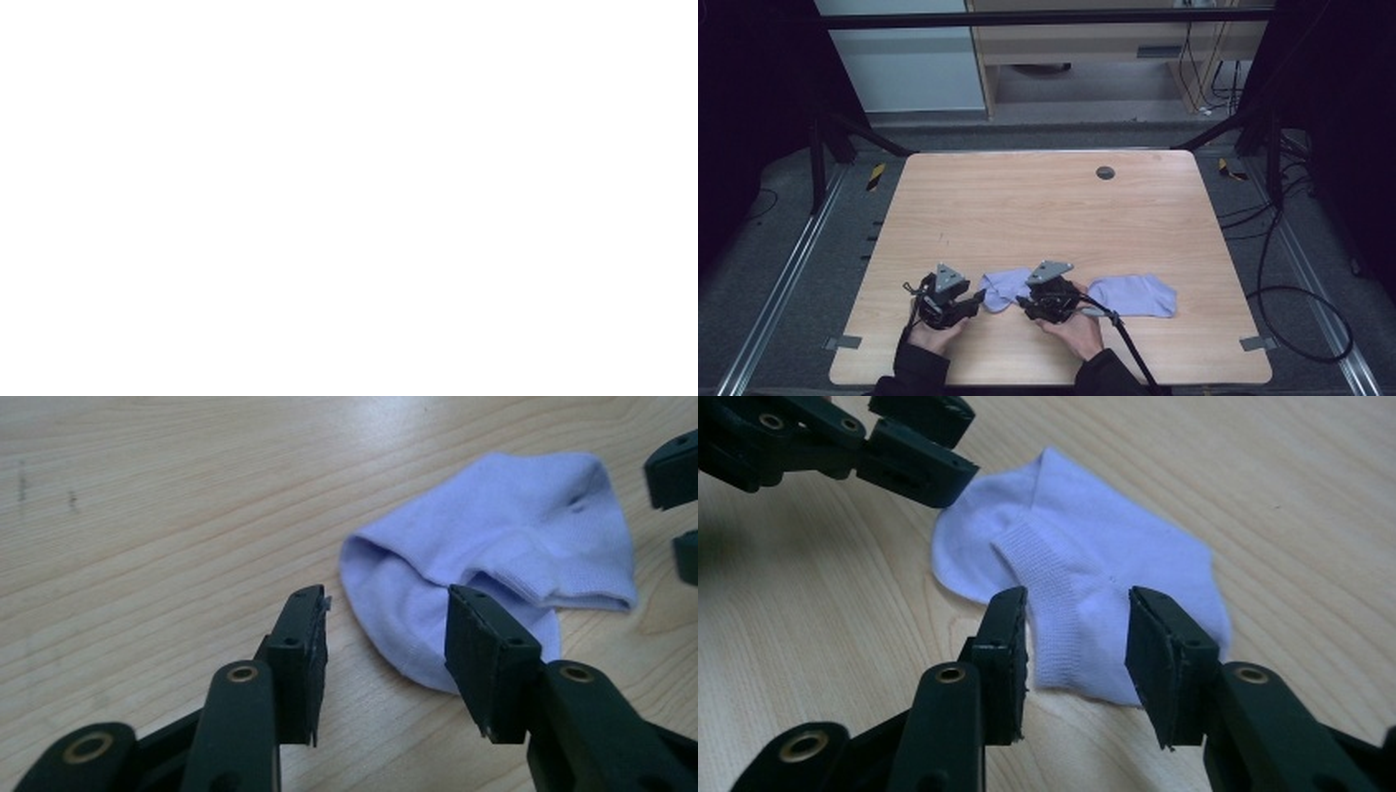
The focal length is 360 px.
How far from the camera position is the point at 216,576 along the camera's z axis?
5.77 inches

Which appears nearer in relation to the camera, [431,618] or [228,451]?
[431,618]

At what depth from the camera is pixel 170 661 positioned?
0.129 metres

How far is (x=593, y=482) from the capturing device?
0.161m

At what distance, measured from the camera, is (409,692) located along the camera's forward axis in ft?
0.409

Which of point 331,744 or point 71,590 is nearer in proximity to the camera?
point 331,744

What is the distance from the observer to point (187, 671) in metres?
0.127

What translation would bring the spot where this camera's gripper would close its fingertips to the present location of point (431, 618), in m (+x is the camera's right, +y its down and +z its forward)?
(0.017, 0.000, 0.002)

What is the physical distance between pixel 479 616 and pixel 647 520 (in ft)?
0.475

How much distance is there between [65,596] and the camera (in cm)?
14.1

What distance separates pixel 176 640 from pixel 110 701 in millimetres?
28

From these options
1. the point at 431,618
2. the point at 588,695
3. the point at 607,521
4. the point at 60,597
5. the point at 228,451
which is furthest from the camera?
the point at 228,451

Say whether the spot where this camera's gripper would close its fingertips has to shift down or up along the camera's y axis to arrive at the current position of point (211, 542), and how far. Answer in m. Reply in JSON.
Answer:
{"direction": "up", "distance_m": 0.030}

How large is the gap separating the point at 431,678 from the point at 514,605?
0.130ft

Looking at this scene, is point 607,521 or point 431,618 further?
point 607,521

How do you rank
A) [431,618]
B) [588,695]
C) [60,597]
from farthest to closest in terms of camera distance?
[60,597] > [431,618] > [588,695]

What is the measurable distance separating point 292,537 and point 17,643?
11.0cm

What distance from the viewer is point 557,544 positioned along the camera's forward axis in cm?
15.0

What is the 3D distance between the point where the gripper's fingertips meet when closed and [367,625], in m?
0.016

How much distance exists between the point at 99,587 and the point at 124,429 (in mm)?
100

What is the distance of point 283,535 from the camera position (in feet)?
0.516

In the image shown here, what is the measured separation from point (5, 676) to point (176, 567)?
6.8 centimetres

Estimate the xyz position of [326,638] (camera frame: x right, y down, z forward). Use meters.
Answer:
(-0.008, 0.016, 0.134)

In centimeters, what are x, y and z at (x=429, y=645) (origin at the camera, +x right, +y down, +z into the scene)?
(2.3, 1.5, 10.3)

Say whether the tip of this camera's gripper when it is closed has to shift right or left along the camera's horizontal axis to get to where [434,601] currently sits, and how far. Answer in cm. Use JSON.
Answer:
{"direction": "right", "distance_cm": 1.9}

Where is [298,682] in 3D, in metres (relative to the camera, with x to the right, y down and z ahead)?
(-0.010, 0.018, 0.074)

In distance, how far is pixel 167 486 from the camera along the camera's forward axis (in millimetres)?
171
